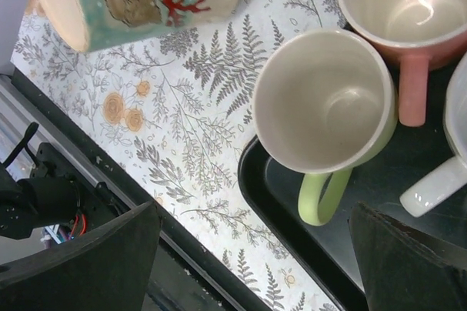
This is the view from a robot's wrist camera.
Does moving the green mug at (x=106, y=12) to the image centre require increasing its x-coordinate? Yes.
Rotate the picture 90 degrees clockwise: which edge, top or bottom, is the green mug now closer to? Top.
